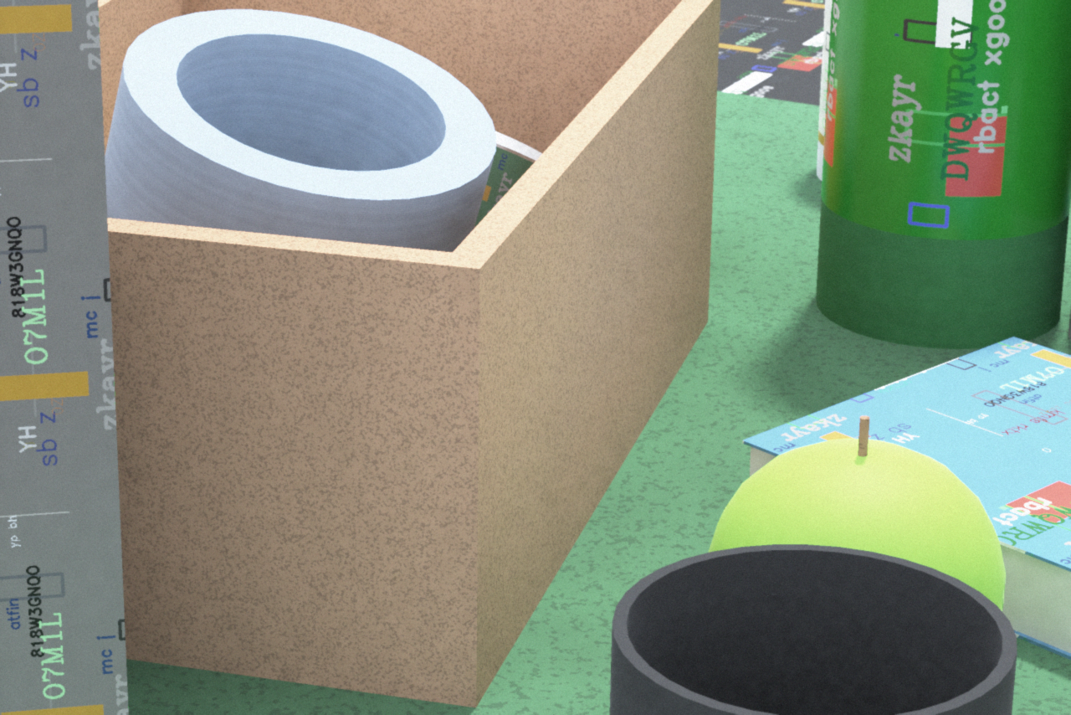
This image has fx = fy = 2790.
viewer distance to the spot at (108, 117):
37 inches
the spot at (817, 35) depth value:
151 inches
Euclidean distance the spot at (540, 44) to the spot at (107, 122):
6 inches
closer to viewer the spot at (725, 83) vs the spot at (100, 594):
the spot at (100, 594)
